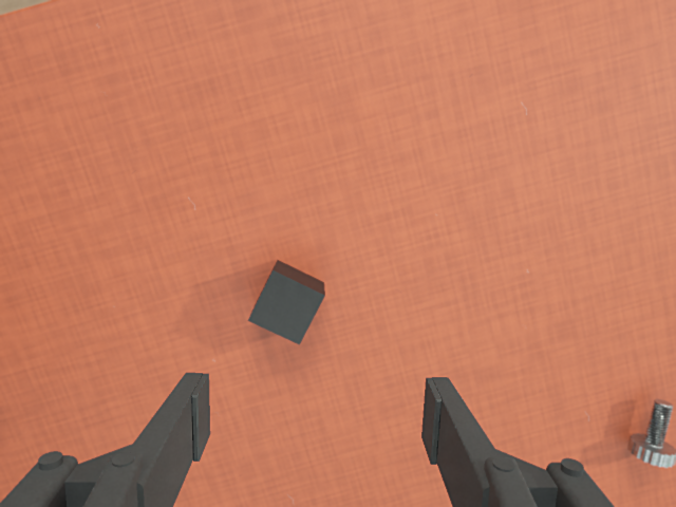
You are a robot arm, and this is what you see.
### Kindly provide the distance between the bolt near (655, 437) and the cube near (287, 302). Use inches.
~9.0in

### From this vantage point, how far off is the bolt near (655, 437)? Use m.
About 0.288m from the camera.

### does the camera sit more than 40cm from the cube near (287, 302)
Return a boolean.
false

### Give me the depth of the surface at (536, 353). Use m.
Approximately 0.292m.

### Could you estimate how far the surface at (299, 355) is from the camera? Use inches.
The depth is 11.2in.

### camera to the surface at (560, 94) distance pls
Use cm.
About 26.7cm.

